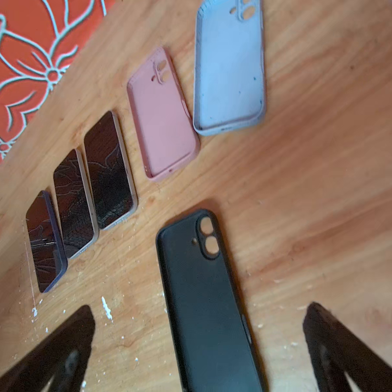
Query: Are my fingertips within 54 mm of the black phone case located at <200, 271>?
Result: no
